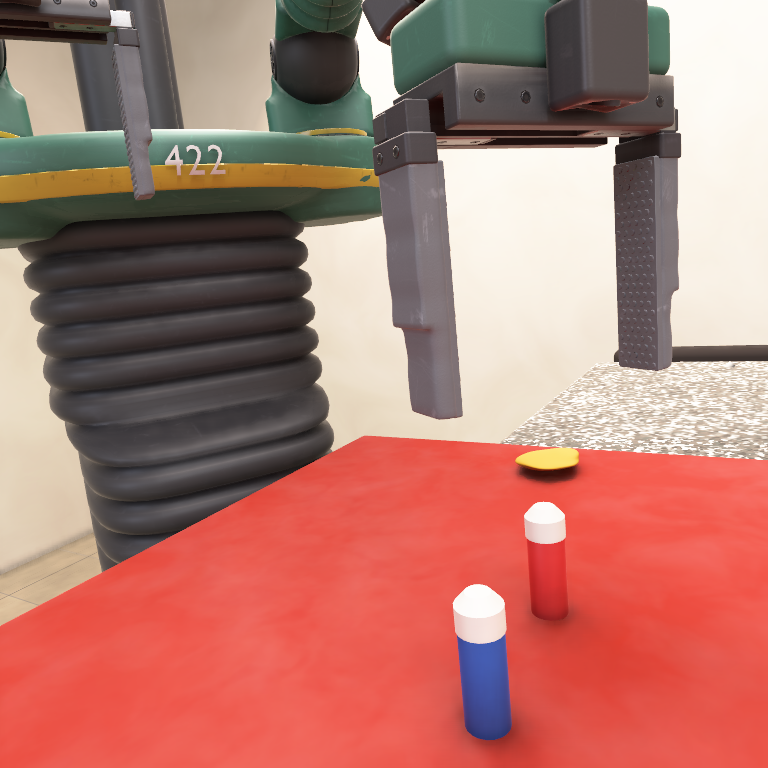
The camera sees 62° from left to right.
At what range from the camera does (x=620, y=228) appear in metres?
0.30

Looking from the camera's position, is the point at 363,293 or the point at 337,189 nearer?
the point at 337,189

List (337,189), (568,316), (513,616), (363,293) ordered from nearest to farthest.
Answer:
(513,616), (337,189), (568,316), (363,293)

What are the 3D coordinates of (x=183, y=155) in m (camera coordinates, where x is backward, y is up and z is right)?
(-0.600, 0.217, -0.190)

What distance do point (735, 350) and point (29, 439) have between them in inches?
93.09

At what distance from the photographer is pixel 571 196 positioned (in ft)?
6.87

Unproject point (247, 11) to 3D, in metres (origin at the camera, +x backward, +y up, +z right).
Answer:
(-2.581, 1.520, -0.557)

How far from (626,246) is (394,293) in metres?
0.13

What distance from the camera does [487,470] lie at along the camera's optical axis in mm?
524

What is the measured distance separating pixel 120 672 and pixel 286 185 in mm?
513

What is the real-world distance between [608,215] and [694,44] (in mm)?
518

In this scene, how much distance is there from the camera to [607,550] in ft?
1.21

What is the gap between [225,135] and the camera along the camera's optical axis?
619 mm

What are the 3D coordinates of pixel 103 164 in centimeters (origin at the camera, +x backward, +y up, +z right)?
(-57.7, 20.0, -25.6)

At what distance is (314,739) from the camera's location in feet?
0.80

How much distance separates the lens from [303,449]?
717mm

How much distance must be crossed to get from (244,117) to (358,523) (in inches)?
103.83

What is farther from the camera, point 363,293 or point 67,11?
point 363,293

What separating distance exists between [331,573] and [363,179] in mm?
513

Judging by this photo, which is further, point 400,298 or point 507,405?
point 507,405

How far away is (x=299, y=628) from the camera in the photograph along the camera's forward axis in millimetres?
320

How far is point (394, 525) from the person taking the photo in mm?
434

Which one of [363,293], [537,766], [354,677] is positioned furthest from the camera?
[363,293]
